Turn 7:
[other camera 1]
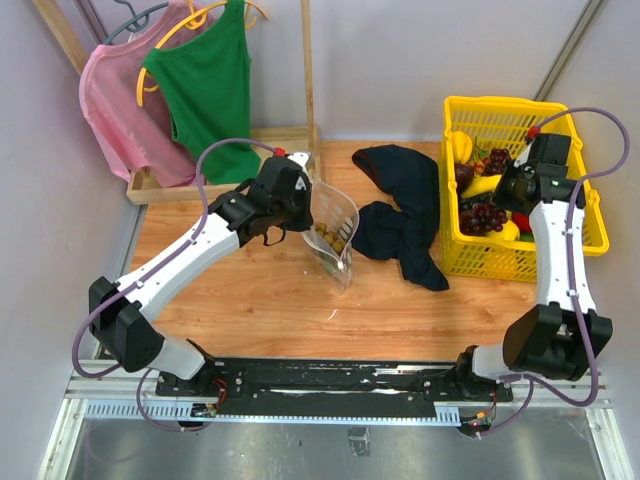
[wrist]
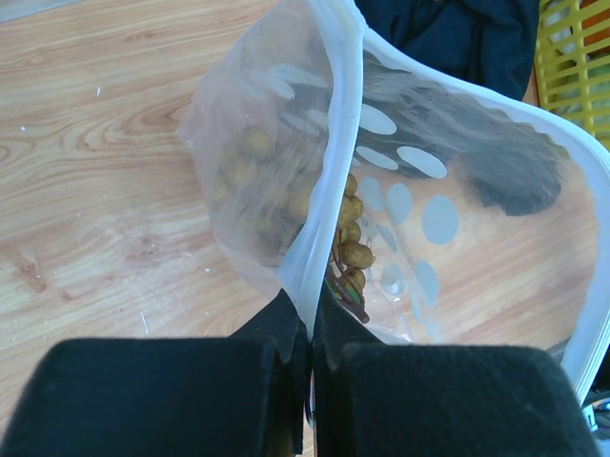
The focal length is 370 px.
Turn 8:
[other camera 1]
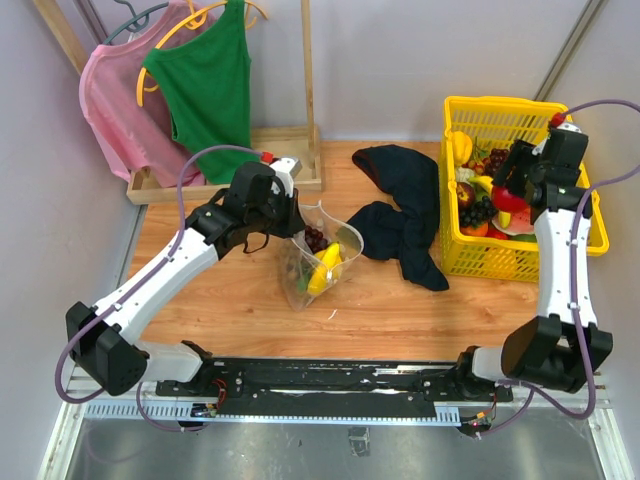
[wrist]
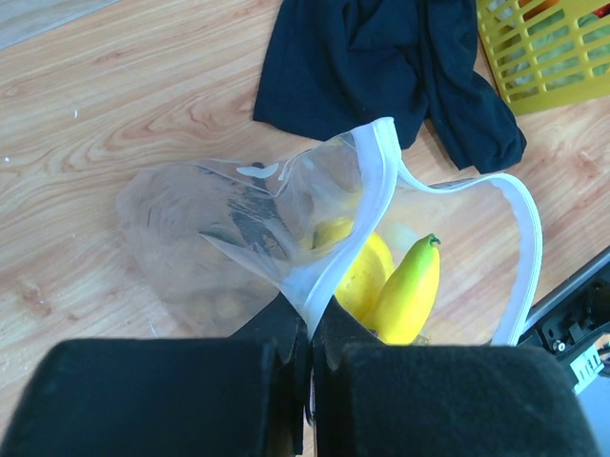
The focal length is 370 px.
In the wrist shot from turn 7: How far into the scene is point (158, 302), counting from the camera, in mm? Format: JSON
{"result_mm": 329}

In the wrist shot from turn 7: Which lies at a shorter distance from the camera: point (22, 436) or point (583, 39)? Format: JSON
{"result": "point (22, 436)"}

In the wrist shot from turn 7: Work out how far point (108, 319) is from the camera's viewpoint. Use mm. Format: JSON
{"result_mm": 320}

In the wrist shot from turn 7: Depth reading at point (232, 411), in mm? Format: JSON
{"result_mm": 31}

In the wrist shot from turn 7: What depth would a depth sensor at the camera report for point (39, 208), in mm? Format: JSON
{"result_mm": 300}

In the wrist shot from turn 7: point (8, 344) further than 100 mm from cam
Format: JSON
{"result": true}

